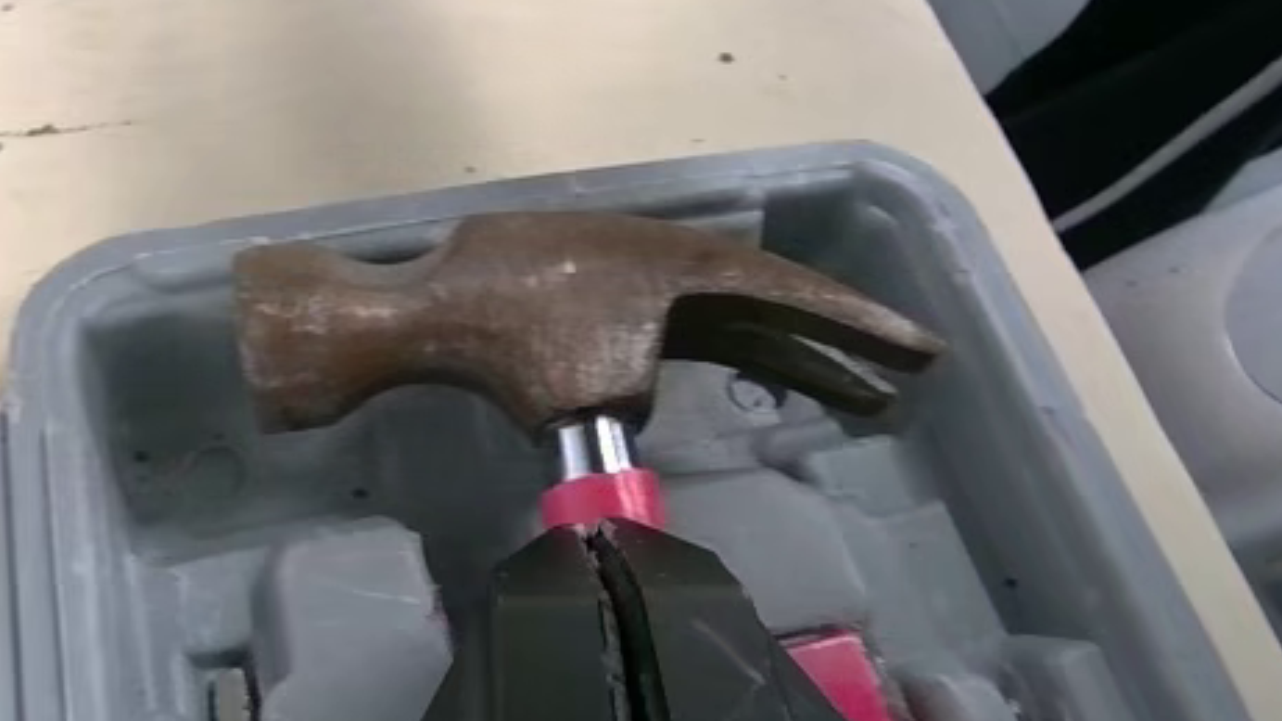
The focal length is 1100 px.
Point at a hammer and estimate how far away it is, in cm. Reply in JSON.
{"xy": [552, 313], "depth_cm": 11.4}
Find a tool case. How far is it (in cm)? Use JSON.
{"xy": [6, 597], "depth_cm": 10.9}
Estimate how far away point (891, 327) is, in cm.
11.7
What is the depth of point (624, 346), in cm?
11.4
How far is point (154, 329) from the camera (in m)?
0.124
